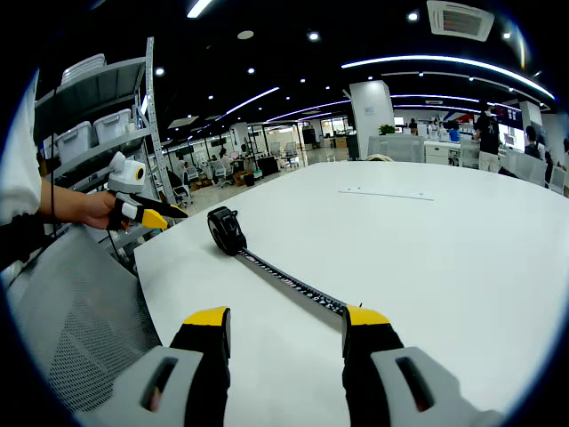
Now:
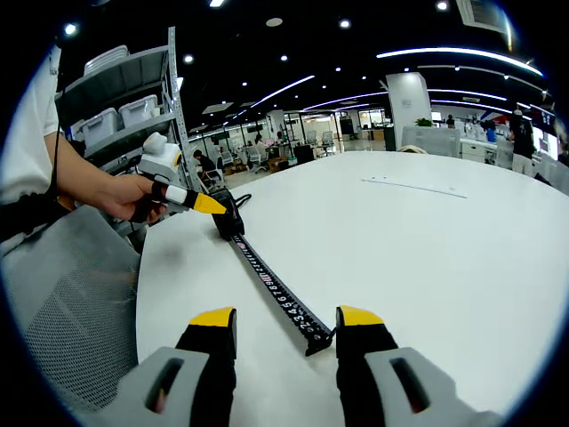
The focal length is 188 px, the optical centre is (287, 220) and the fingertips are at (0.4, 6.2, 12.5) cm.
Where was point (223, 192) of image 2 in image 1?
[226, 210]
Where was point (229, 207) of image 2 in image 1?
[234, 224]
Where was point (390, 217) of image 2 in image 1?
[372, 222]
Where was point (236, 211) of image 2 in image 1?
[238, 227]
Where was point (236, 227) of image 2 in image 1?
[238, 242]
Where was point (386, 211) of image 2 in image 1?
[367, 217]
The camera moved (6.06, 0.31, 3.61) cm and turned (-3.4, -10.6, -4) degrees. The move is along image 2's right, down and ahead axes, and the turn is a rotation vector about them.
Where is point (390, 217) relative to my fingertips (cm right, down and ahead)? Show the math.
Match in image 1: (372, 222)
Lens distortion: too large to triangulate
Depth ~ 27.8 cm
Right of the camera ~ 17.1 cm
Down from the camera ~ -0.4 cm
Offset = (right, down, depth) - fingertips = (17.1, -0.4, 27.8) - (0.4, 6.2, 12.5) = (16.7, -6.6, 15.3) cm
Between the fingers? no
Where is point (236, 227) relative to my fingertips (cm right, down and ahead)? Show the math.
Match in image 1: (238, 242)
Lens distortion: small
Without the rotation = (238, 242) rotated by (3.4, 10.6, 4) degrees = (273, 228)
Disparity in x = 273 - 236 = 37 px
Pixels from centre = 273 - 287 = -14 px
Depth = (focal length * move right - pixels from centre * move ahead) / disparity = (188 * 6.06 - (-14) * 3.61) / 37 = (1139.28 - (-50.54)) / 37 = 1189.82 / 37 = 32.2 cm
Right of the camera ~ -9.0 cm
Down from the camera ~ 1.3 cm
Offset = (right, down, depth) - fingertips = (-9.0, 1.3, 32.2) - (0.4, 6.2, 12.5) = (-9.4, -4.9, 19.7) cm
Between the fingers? no
